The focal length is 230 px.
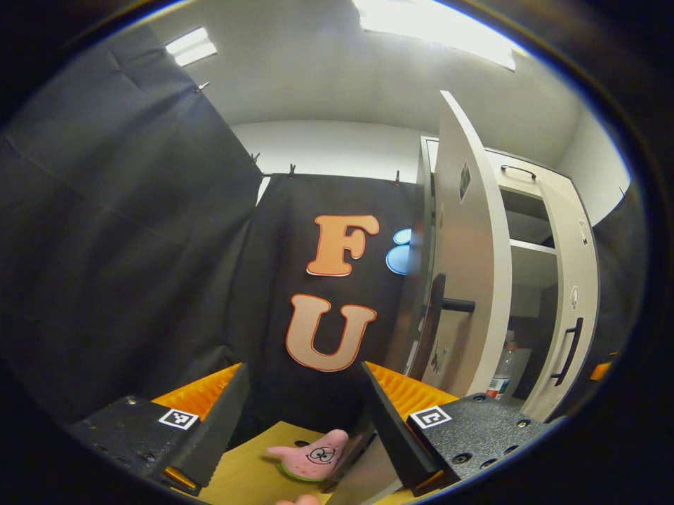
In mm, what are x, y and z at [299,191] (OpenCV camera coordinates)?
(-179, -346, 1060)

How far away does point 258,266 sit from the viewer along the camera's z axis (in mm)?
850

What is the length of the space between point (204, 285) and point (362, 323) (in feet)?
1.86

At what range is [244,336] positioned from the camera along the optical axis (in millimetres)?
726

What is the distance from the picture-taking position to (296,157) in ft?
4.30

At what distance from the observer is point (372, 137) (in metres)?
1.40

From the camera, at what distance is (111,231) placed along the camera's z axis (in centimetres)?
30.1

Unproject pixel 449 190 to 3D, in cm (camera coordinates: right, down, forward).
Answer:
(17.1, -10.4, 29.4)

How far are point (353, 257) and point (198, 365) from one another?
731 millimetres

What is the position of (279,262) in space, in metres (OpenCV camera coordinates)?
(-0.231, 0.047, 0.885)

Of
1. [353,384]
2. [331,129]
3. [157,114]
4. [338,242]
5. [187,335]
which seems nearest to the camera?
[157,114]

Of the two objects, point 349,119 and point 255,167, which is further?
point 349,119

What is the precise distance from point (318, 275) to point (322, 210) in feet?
1.14

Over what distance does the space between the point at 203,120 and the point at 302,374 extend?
1107 mm

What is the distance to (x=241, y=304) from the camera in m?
0.77

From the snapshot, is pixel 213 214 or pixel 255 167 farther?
pixel 255 167

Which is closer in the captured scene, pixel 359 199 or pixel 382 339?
pixel 382 339

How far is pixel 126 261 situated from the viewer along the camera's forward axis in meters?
0.35

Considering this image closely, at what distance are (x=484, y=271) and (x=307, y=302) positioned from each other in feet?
2.35

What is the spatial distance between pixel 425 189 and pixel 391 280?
0.49m

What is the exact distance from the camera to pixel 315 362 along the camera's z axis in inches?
27.93

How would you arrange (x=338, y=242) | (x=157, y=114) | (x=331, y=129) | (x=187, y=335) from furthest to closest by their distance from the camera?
(x=331, y=129)
(x=338, y=242)
(x=187, y=335)
(x=157, y=114)

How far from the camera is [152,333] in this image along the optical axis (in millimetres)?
409
